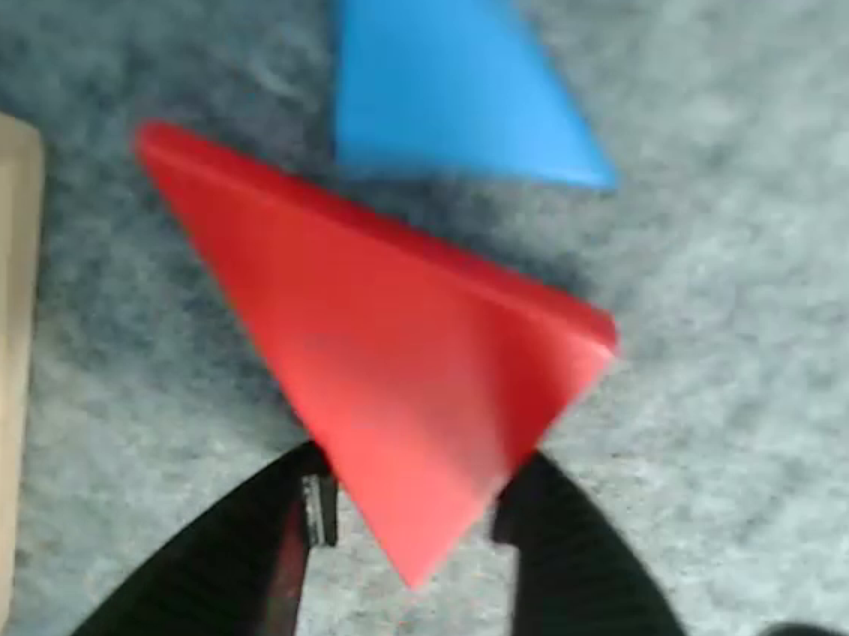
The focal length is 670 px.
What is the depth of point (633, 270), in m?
0.094
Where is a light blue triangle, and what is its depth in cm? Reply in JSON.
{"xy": [450, 86], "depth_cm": 8.1}
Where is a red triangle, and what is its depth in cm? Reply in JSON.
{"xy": [390, 350], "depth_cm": 9.8}
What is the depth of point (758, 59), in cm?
7.7
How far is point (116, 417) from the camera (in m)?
0.119
